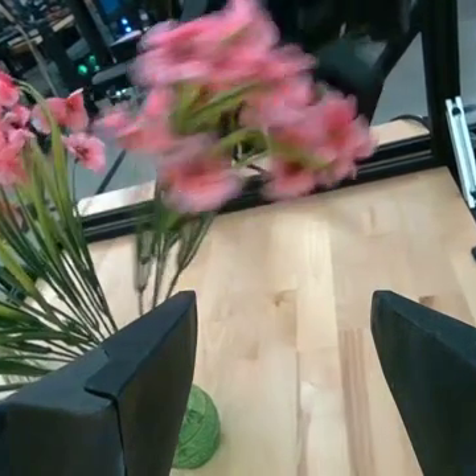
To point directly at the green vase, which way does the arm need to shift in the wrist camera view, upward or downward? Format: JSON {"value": "down"}
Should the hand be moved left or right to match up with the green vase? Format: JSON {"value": "left"}
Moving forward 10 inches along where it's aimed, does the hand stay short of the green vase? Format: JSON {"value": false}
